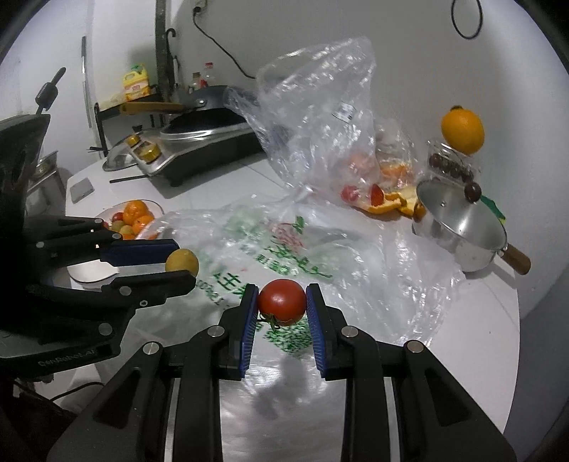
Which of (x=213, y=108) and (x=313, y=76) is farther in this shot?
(x=213, y=108)

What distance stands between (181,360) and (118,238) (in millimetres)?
106

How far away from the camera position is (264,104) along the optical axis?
31.4 centimetres

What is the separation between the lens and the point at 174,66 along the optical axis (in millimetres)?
807

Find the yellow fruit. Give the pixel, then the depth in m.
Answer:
[182,262], 0.136 m

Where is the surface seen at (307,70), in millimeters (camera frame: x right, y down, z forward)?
(40, -248, 267)

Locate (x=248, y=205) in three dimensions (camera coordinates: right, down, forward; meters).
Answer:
(-0.043, -0.034, 0.280)

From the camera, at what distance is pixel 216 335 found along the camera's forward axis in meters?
0.08

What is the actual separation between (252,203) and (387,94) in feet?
1.50

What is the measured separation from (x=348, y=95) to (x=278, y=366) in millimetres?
360

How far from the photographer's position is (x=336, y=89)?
0.898 feet

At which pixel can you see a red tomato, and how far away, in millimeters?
[282, 301], 111 millimeters

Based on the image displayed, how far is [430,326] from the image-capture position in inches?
7.12

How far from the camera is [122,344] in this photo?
0.519 feet

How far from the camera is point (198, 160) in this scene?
401 mm

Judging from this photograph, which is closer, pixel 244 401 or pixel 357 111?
pixel 244 401

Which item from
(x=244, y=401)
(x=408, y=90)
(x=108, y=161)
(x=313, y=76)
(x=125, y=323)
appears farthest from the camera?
(x=108, y=161)

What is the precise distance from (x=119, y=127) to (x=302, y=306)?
4.781 feet

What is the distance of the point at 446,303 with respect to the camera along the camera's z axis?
0.20 metres
